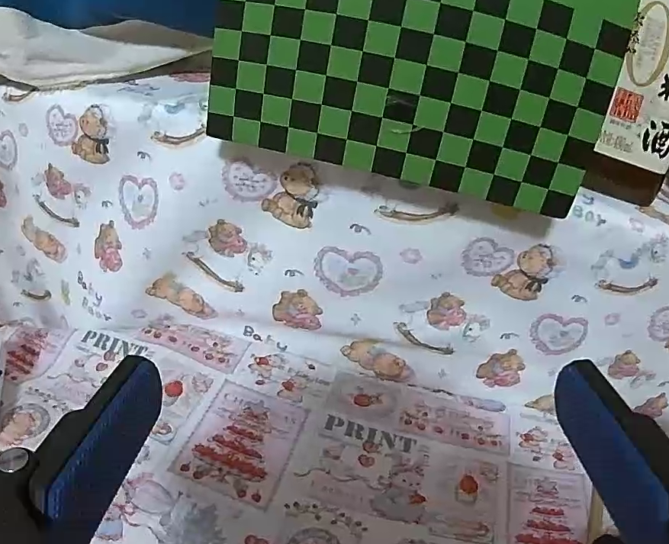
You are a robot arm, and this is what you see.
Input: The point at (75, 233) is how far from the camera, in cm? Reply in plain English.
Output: In camera coordinates, the point at (75, 233) has a depth of 28.9 cm.
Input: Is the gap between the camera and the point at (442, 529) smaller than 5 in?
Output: No
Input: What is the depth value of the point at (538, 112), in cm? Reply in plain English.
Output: The point at (538, 112) lies at roughly 17.2 cm from the camera.
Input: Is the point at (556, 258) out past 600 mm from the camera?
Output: No
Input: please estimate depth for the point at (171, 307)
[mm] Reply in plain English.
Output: The point at (171, 307) appears at a camera distance of 300 mm.
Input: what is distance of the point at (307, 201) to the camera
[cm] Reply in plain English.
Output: Relative to the camera, the point at (307, 201) sits at a depth of 24.1 cm.
